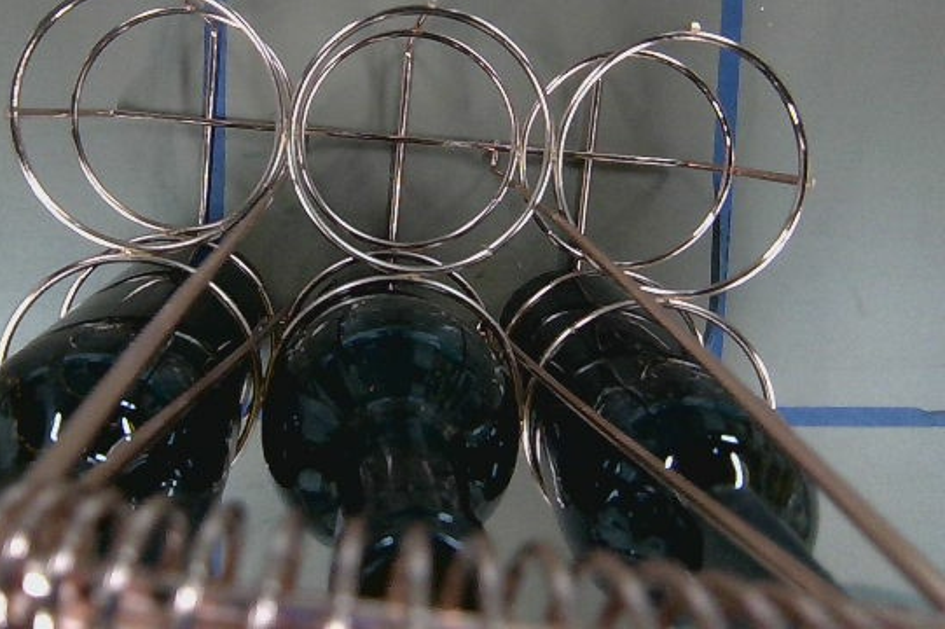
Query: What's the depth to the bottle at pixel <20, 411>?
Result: about 21.1 cm
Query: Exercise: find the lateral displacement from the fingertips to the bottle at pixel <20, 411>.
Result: left 10.9 cm
